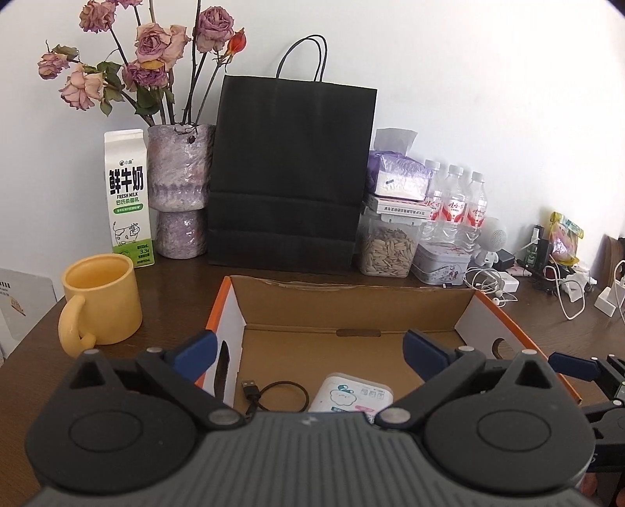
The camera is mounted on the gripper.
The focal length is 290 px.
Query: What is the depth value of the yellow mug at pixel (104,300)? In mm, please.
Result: 249 millimetres
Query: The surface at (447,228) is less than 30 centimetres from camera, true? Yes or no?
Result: no
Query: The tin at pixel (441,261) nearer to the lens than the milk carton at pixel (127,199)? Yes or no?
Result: no
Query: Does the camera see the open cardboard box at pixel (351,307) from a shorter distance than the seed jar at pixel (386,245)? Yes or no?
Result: yes
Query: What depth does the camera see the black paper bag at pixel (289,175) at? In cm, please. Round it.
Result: 46 centimetres
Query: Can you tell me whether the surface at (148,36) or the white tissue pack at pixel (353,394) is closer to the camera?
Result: the white tissue pack at pixel (353,394)
